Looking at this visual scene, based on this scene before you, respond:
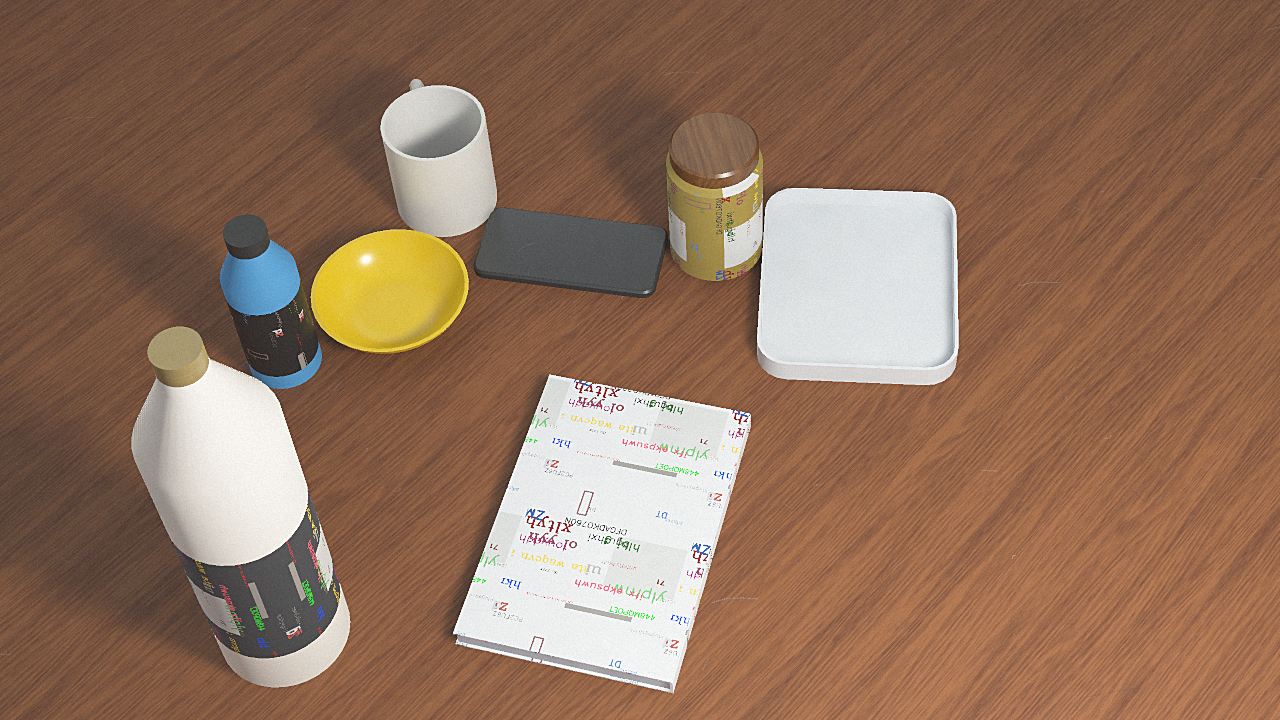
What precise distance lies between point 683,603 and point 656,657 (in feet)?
0.144

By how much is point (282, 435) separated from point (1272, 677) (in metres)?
0.649

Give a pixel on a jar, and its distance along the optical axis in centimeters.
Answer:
[715,196], 137.5 centimeters

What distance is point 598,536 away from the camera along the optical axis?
1306 millimetres

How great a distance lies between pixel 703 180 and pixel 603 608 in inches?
12.43

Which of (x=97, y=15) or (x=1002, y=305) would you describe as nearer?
(x=1002, y=305)

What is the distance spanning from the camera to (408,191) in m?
1.465

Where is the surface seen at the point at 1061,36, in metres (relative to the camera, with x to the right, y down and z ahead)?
(0.352, -0.270, 1.600)

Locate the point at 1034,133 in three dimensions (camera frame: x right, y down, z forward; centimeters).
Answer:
(31.6, -18.2, 153.5)

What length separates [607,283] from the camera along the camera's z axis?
145.0 cm

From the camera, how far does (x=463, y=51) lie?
162.2 cm

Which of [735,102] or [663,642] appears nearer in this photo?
[663,642]

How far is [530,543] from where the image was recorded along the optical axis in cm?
130.6

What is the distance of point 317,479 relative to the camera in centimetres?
136.4

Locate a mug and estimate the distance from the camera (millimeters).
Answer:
(445,181), 1448 millimeters

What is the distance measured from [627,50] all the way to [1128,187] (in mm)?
429

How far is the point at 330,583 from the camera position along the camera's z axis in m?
1.231

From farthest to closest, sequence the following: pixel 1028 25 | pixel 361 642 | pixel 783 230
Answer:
pixel 1028 25 > pixel 783 230 > pixel 361 642

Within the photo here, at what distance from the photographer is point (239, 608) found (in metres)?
1.182
